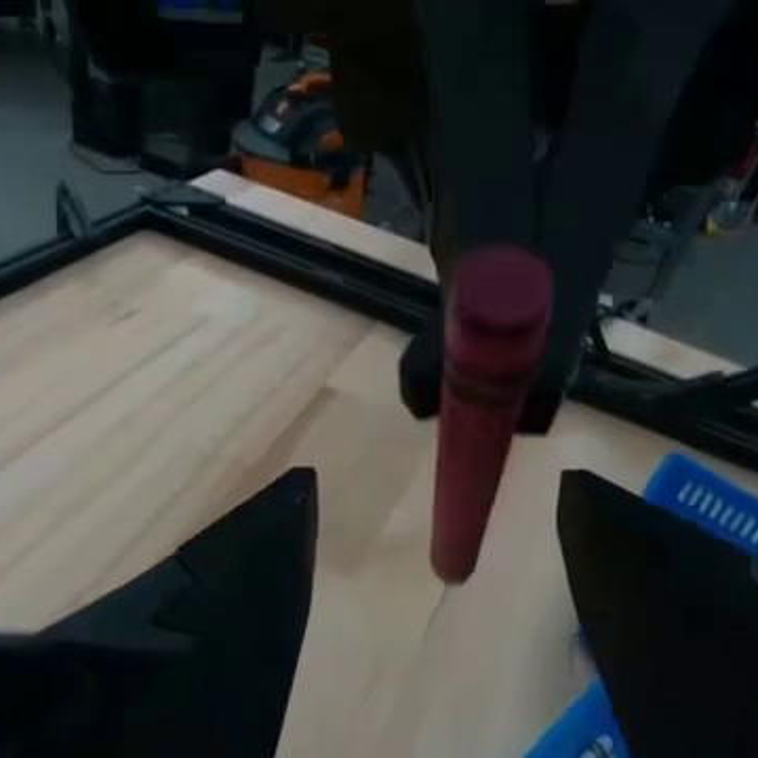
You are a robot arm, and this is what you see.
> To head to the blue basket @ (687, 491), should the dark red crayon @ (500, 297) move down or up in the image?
Down.
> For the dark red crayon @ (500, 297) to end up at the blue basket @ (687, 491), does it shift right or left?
Right.
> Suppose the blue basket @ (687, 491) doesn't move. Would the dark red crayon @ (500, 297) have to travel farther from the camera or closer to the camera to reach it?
Farther.
